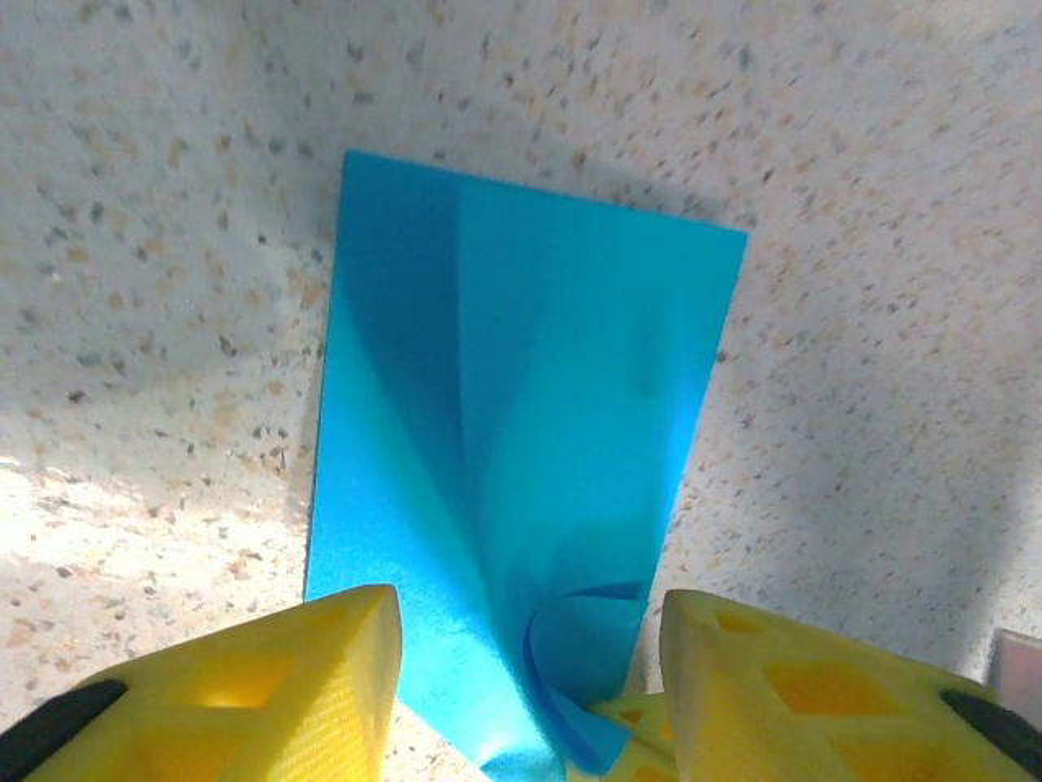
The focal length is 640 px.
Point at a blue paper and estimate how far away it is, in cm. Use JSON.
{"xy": [526, 334], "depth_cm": 14.5}
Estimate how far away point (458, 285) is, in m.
0.135
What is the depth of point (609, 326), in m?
0.154
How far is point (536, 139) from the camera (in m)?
0.134
